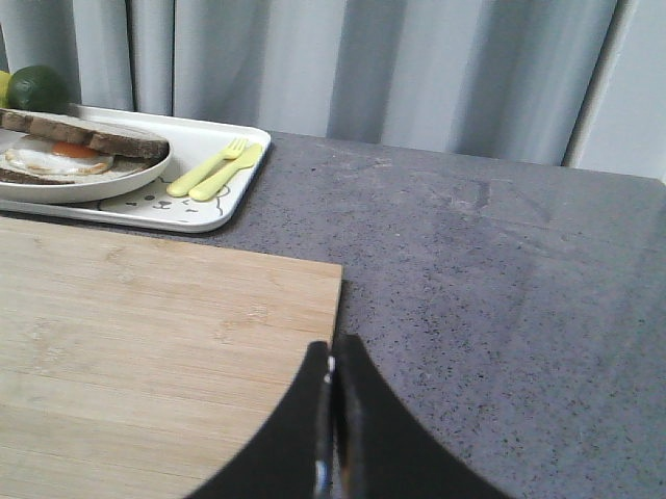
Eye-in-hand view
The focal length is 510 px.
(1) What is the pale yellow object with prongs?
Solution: a fork
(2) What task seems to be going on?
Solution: making or serving a sandwich
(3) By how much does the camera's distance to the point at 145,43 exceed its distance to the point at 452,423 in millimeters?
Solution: Close to 379 millimeters.
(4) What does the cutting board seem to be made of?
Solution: light wood, perhaps bamboo
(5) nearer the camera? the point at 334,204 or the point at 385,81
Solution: That's the point at 334,204.
